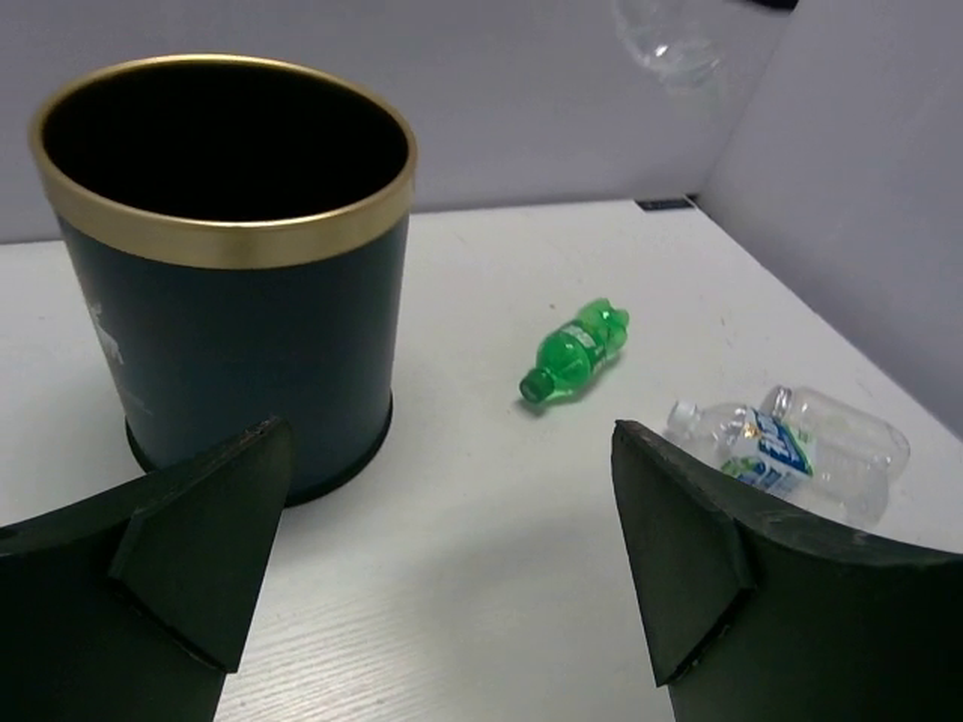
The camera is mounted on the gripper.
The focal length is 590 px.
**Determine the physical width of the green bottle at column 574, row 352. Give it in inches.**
2.3 in

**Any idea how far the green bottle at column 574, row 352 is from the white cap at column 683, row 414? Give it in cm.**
12.2 cm

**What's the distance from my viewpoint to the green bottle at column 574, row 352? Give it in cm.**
59.5 cm

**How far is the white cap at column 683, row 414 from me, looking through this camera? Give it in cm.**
57.6 cm

